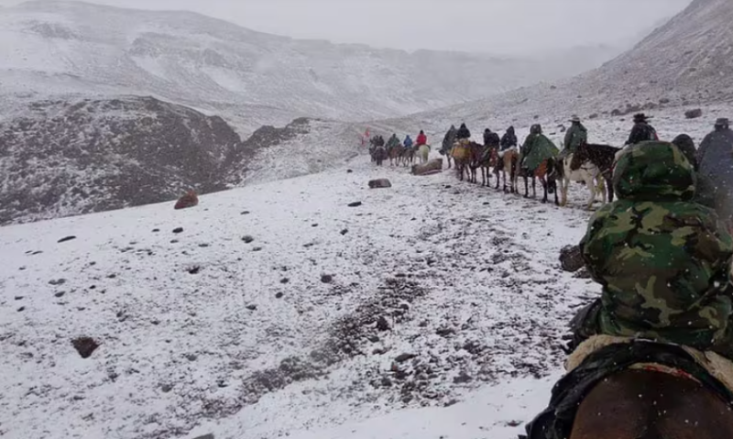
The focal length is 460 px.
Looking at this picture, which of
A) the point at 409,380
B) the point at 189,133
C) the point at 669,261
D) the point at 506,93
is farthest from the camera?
the point at 506,93

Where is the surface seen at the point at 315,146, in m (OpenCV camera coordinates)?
(-4.17, -6.01, 37.81)

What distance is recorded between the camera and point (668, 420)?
2.11 meters

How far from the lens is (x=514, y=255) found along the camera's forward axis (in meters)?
9.91

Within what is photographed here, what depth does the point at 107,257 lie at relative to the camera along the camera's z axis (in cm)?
1284

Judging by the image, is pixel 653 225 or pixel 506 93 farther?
pixel 506 93

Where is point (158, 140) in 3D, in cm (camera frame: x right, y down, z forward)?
(-1518, -574, 3359)

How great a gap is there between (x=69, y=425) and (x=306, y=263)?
5794mm

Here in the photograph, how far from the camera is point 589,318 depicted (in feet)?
9.64

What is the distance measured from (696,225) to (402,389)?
17.6 feet

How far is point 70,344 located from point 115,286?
6.51 feet

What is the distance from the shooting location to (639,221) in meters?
2.47

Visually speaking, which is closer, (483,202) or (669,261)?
(669,261)

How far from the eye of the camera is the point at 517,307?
7980 millimetres

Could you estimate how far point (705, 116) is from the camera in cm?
2114

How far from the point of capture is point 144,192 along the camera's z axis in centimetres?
2705

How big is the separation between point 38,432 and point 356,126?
4018 centimetres

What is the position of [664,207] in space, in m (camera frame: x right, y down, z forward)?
(1.58, -0.06, 2.45)

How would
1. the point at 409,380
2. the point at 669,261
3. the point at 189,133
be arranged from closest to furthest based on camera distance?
the point at 669,261
the point at 409,380
the point at 189,133

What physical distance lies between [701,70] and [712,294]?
136 feet

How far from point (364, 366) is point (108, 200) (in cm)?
2351

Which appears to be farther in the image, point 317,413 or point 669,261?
point 317,413

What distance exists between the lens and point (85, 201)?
26016 mm
